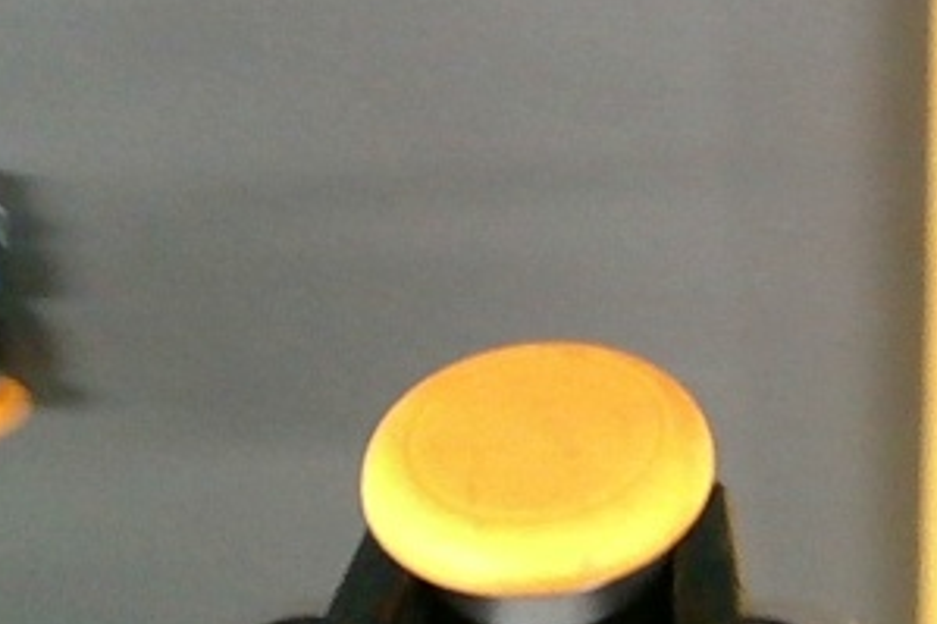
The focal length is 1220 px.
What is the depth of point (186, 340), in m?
0.38
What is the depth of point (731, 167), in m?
0.34
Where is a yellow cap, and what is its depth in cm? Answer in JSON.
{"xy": [534, 468], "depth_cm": 12.9}
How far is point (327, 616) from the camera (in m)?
0.13
